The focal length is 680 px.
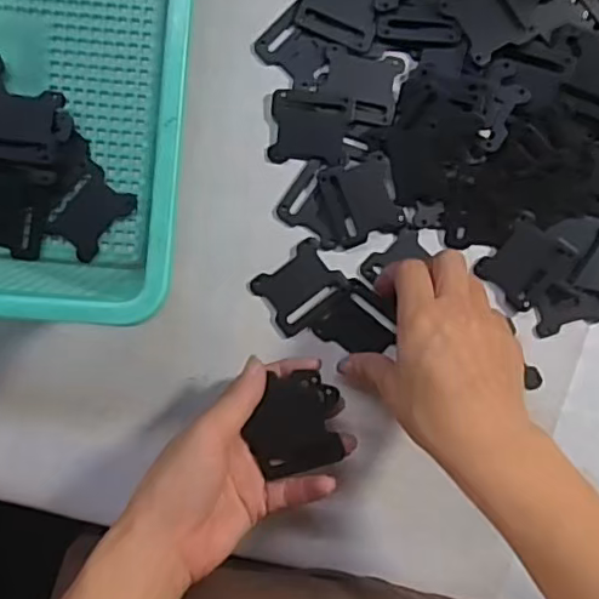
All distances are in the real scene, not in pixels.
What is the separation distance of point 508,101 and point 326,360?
0.193 metres

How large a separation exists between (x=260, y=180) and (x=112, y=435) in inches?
7.39

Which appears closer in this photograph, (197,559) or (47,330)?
(197,559)

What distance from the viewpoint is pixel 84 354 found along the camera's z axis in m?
0.425

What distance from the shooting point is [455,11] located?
40.6cm

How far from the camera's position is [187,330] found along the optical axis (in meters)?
0.423

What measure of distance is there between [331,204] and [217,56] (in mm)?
114

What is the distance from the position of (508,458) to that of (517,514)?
0.97 inches

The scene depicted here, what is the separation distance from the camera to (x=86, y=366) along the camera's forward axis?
428 millimetres

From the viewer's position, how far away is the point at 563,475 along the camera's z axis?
31.2 cm

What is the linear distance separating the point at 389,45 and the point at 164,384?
25.4 centimetres

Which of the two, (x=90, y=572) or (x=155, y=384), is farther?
(x=155, y=384)

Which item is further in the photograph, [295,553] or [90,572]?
[295,553]

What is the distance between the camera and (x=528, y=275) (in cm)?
42.9

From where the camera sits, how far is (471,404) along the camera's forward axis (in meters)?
0.329

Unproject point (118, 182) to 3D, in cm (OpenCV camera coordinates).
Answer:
(-11.2, -7.2, 41.8)

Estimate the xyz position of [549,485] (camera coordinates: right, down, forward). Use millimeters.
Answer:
(112, 84, 306)

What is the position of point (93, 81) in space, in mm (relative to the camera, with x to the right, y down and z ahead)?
(-126, -133, 415)

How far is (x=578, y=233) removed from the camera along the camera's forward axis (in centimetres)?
41.9

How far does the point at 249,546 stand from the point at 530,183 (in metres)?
0.285

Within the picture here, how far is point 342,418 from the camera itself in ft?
1.414
